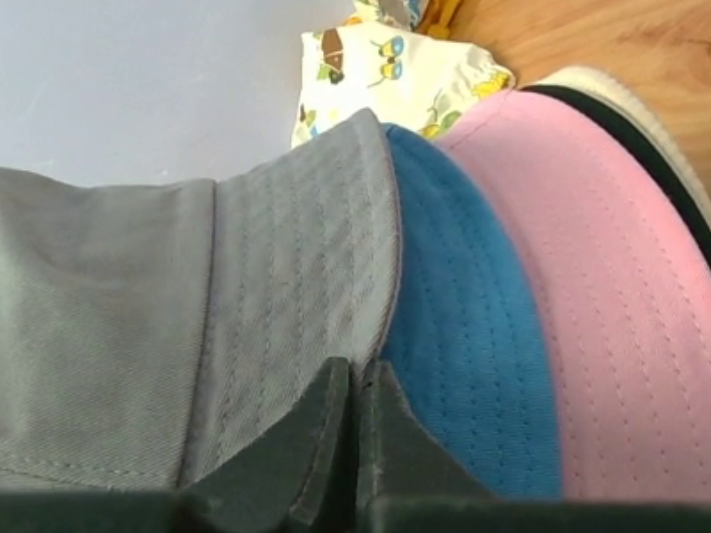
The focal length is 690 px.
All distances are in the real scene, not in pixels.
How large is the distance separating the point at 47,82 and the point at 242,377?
65.1 centimetres

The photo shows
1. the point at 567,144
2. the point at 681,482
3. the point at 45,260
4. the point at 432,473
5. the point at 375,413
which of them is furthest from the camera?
the point at 567,144

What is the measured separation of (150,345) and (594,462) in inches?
3.90

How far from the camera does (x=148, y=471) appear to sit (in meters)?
0.14

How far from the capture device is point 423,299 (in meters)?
0.16

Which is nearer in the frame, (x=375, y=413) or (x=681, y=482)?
(x=375, y=413)

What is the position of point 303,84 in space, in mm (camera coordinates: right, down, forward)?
(-55, -195, 749)

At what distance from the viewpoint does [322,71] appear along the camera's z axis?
2.337 ft

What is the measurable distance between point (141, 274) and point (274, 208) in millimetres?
37

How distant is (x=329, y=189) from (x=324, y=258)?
2.3 cm

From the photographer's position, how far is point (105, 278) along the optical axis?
167mm

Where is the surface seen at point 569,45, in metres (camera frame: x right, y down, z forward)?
(0.159, -0.164, 0.509)

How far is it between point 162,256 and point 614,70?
37.4cm

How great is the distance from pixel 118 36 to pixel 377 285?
0.66 m

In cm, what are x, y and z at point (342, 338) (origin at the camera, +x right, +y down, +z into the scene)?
(-0.3, 1.6, 14.9)

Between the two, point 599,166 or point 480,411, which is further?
point 599,166

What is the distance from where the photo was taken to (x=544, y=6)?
56.6cm

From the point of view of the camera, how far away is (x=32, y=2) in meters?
0.69

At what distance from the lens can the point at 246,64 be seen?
0.76m

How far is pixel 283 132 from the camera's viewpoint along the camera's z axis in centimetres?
78.4

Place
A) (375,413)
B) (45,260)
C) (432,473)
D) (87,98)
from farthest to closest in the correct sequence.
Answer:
(87,98) → (45,260) → (375,413) → (432,473)

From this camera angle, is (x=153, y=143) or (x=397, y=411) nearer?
(x=397, y=411)

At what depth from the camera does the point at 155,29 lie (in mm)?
730
